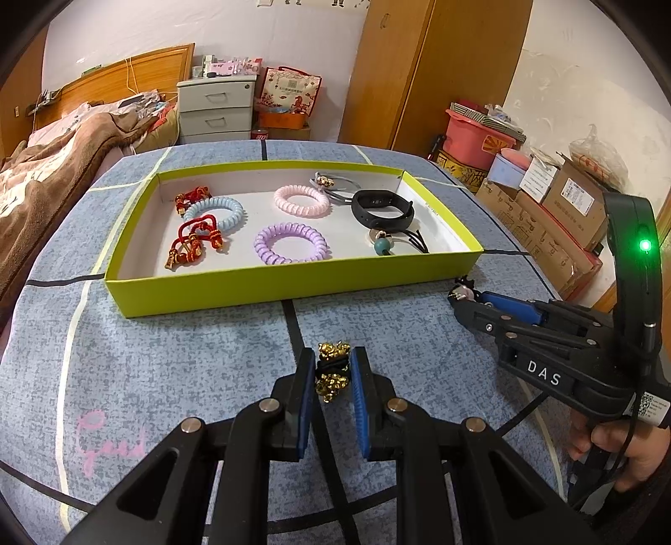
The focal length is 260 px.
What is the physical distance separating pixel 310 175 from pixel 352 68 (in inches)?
65.86

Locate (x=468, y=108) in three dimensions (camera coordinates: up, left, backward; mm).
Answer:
(734, -556, -748)

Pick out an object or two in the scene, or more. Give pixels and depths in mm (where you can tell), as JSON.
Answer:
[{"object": "pink bin", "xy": [474, 138], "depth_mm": 803}, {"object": "gold-and-black hair tie", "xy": [332, 369]}, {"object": "green tray", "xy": [269, 289], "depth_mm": 145}, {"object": "black wristband", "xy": [382, 208], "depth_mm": 260}, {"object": "blue patterned cloth", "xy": [189, 356], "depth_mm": 123}]

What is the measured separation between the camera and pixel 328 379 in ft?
0.40

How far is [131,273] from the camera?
0.448ft

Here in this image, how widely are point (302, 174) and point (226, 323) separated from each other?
17.7 cm

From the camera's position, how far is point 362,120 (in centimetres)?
120.8

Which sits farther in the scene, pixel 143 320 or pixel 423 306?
pixel 423 306

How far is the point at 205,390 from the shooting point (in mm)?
114

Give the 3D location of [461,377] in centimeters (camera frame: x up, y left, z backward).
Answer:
(-5.8, -8.4, -14.5)

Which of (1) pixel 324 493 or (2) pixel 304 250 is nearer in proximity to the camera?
(1) pixel 324 493

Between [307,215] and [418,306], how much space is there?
12.1 cm

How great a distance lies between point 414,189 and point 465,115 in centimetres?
90.1

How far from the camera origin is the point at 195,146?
12.45 inches

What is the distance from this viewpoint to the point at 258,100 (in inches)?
46.33

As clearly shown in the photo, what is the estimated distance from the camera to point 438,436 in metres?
0.07

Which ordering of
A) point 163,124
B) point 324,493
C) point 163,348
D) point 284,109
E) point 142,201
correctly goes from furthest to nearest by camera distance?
point 284,109
point 163,124
point 142,201
point 163,348
point 324,493

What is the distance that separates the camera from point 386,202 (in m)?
0.26
